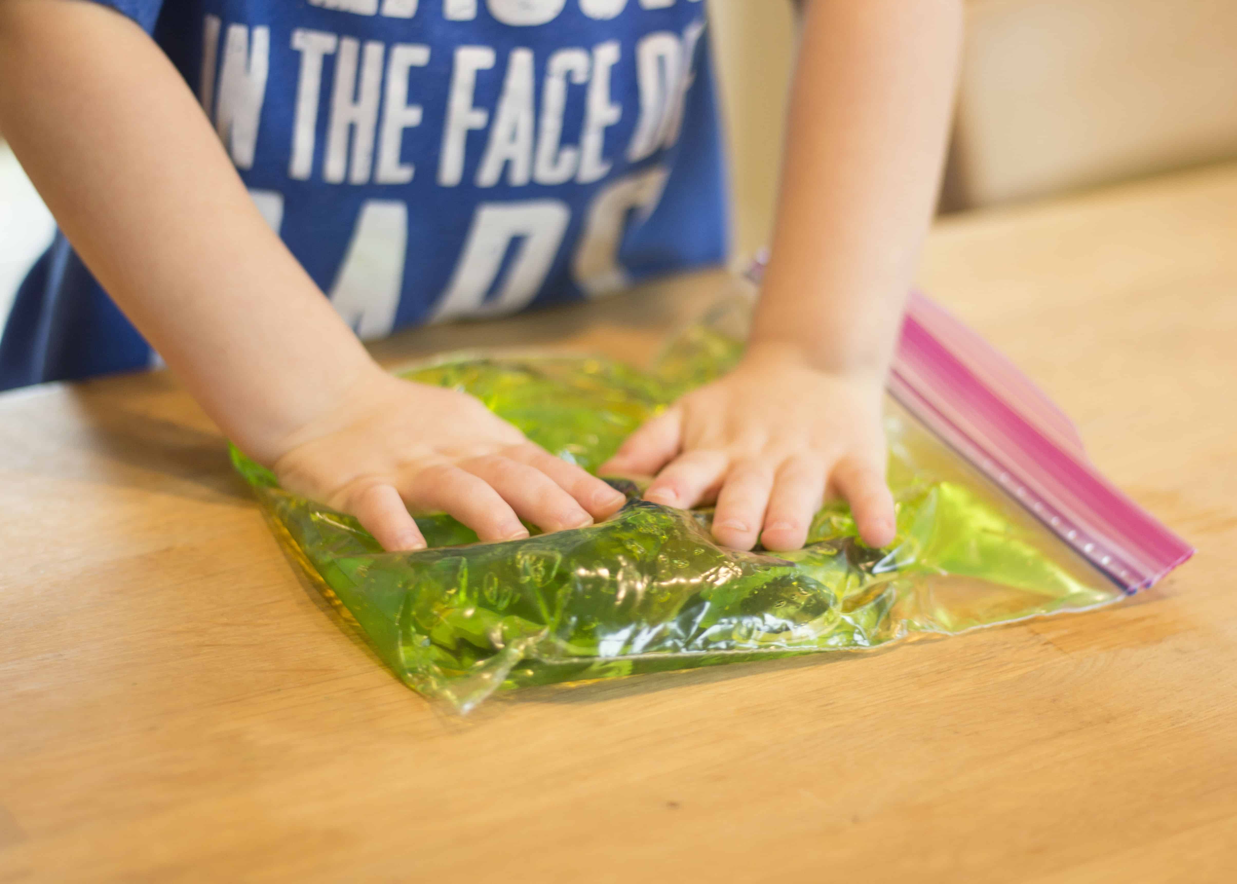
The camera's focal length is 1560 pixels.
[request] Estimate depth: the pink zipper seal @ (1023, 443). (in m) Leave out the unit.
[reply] 0.506
